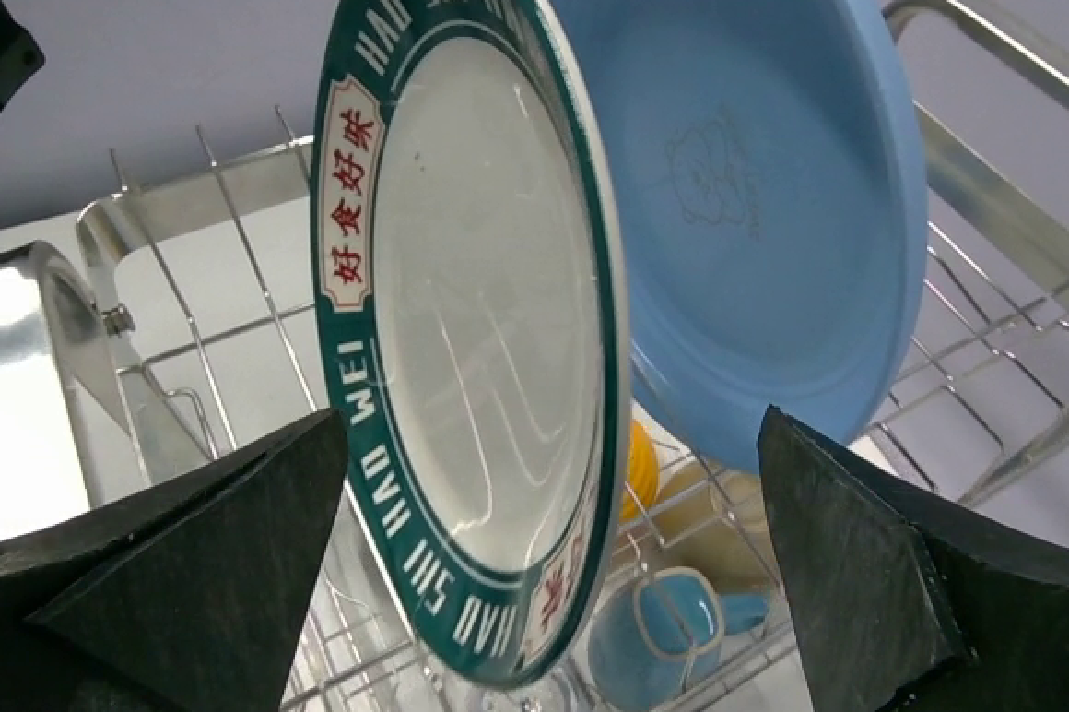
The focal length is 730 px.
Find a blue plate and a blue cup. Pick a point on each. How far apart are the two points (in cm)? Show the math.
Blue plate: at (730, 37), depth: about 20.6 cm
Blue cup: at (657, 635), depth: about 40.1 cm
Gap in the image plane: about 25.1 cm
Depth gap = 40.1 - 20.6 = 19.5 cm
Distance = sqrt(gap in the image plane^2 + depth gap^2) = sqrt(25.1^2 + 19.5^2) = 31.8 cm
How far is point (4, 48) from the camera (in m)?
0.342
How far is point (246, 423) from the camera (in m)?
0.621
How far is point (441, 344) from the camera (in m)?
0.235
